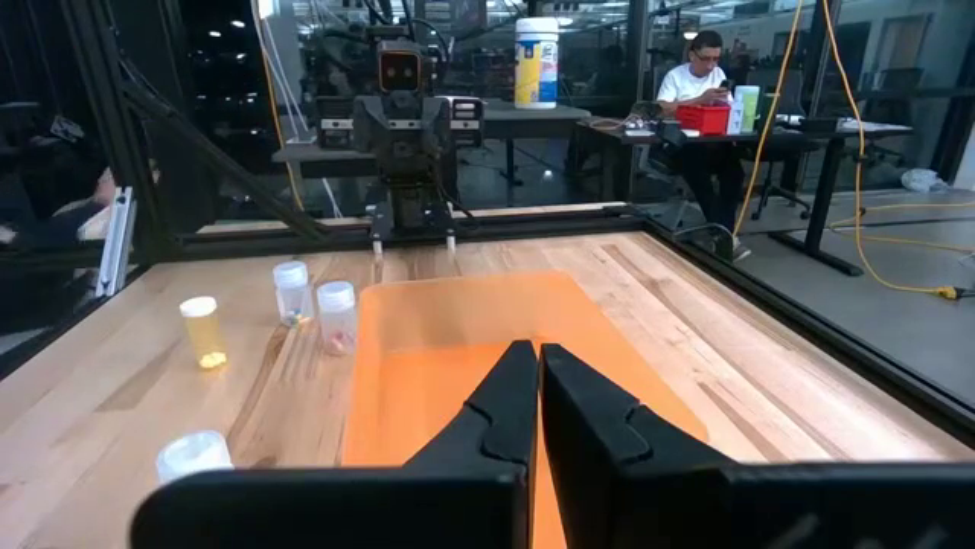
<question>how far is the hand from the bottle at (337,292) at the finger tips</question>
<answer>0.37 meters</answer>
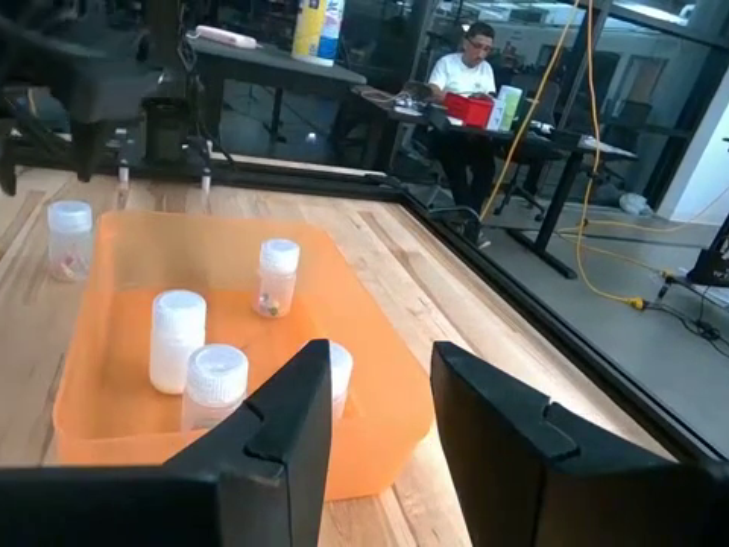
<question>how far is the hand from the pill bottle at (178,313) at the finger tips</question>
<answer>0.21 meters</answer>
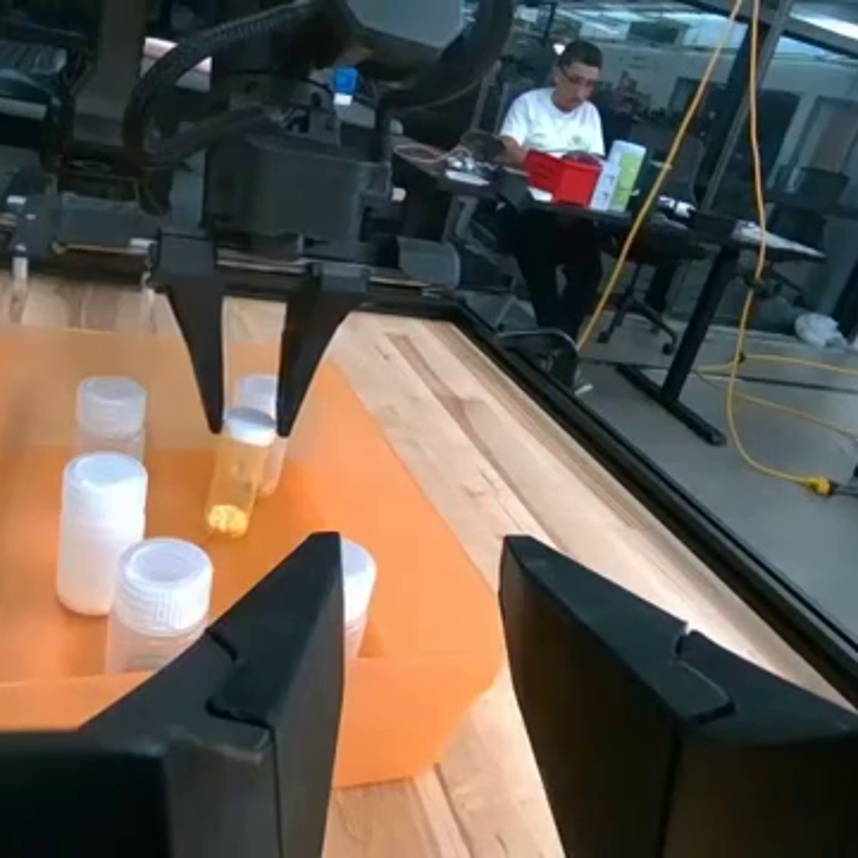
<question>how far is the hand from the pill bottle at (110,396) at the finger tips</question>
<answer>0.29 meters</answer>
